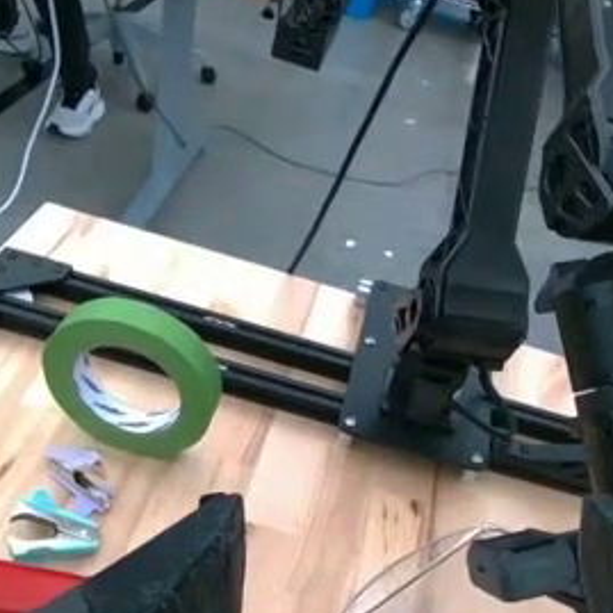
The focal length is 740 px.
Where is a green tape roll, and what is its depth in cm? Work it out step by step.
Position in the image: (115, 322)
Endpoints: (57, 326), (209, 427)
Apparent size = √((209 − 57)² + (427 − 326)²) = 182 px
Actual size ≈ 12.0 cm
Distance = focal length × actual size / apparent size = 740 × 12.0 / 182 = 48.8 cm
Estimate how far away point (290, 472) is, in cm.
57.0
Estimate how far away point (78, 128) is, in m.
2.40
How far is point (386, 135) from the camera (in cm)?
301.6
